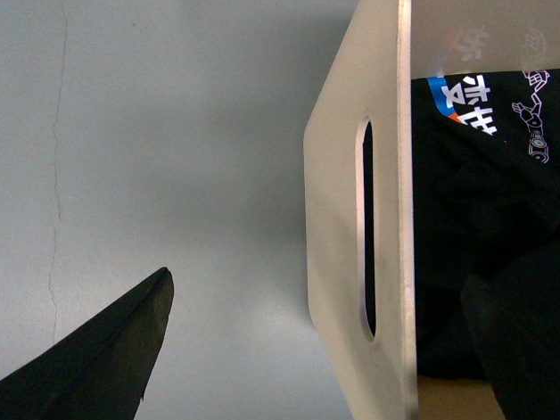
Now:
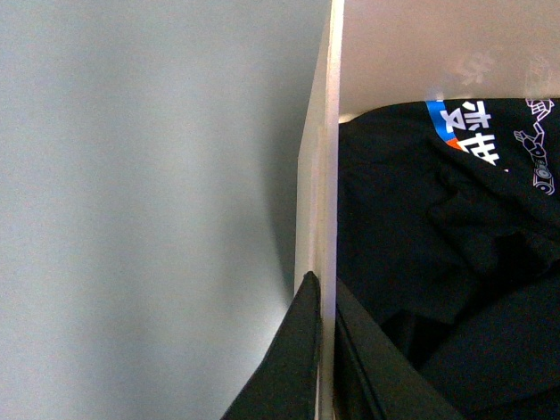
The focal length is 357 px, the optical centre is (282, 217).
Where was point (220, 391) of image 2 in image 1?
[194, 372]
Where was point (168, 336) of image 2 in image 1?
hidden
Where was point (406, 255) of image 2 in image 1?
hidden
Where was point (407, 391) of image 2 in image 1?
on the gripper
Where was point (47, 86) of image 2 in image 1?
out of view
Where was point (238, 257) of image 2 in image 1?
[210, 221]
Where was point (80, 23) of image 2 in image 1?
out of view
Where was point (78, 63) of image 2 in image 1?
out of view
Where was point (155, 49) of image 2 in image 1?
out of view
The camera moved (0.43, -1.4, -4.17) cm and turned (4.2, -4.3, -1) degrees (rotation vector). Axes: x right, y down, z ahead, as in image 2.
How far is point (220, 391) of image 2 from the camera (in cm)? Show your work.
In image 1: (194, 372)
Lens distortion: small
Corrected for the turn = (194, 372) rotated by (-4.2, 4.3, 1) degrees = (216, 400)
Shift in y = 400 - 391 = 9 px, too small to triangulate
Depth by eye ≈ 33.1 cm
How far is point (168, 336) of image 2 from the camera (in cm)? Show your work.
In image 1: hidden, so can't triangulate
Depth by eye ≈ 33.5 cm
